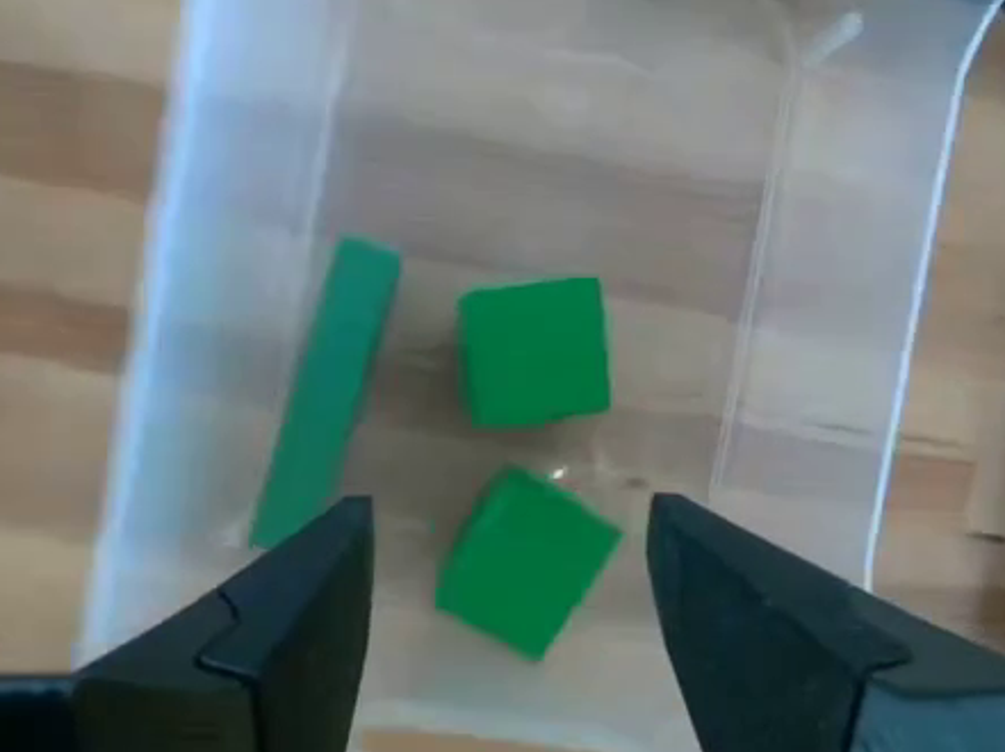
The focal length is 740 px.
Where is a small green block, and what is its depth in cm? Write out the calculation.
Location: (534, 327)
Edge pixels: (463, 359), (604, 349)
Apparent size = √((604 - 463)² + (359 - 349)²) = 141 px
Physical size ≈ 3.1 cm
Distance = focal length × physical size / apparent size = 740 × 3.1 / 141 = 16.3 cm
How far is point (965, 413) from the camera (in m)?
0.207
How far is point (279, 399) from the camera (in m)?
0.194
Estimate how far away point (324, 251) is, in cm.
19.2
